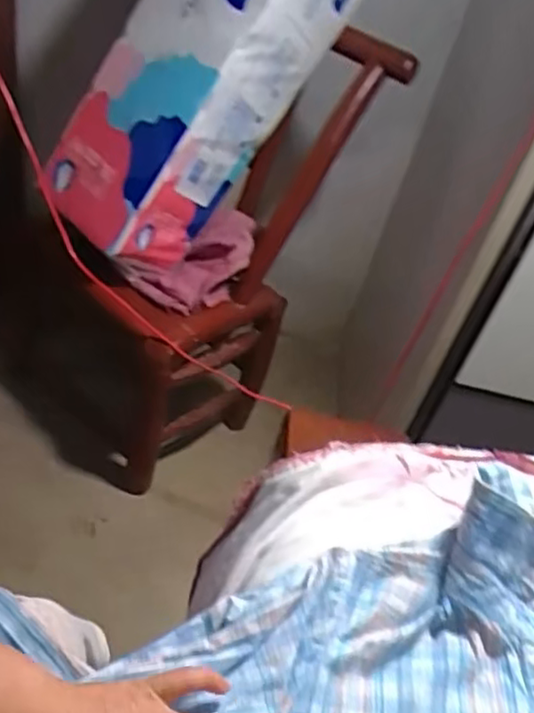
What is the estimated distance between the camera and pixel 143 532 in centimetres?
103.8

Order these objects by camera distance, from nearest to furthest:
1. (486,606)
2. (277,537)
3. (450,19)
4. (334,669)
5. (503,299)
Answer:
(334,669), (486,606), (277,537), (503,299), (450,19)

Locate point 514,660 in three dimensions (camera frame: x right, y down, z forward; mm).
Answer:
(172, 213, 460)

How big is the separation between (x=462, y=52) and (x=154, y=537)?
0.949 m

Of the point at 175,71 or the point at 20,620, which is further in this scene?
the point at 175,71

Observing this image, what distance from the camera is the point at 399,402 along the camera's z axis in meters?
0.919

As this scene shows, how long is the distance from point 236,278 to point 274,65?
271 millimetres

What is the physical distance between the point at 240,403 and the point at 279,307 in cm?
21.4

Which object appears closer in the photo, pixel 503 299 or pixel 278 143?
pixel 503 299

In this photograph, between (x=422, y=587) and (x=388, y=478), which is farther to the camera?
(x=388, y=478)

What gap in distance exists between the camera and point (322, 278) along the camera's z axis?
1.437 metres

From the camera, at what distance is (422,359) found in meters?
0.880

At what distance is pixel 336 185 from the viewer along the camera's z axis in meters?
1.443

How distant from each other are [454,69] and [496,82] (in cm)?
8.8

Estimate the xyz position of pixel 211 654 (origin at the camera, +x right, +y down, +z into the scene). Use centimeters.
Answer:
(-3.5, 18.7, 40.5)

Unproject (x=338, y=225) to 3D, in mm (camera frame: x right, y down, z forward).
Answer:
(142, -252, 1465)

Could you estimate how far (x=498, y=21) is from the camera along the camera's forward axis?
1253 millimetres

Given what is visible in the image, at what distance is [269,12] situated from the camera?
0.893m

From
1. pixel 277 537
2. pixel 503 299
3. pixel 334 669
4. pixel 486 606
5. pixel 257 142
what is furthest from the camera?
pixel 257 142

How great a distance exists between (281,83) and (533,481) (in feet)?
2.084

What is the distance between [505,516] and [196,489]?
0.699m

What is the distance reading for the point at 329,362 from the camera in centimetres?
141.3

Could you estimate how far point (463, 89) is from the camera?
130.9 centimetres
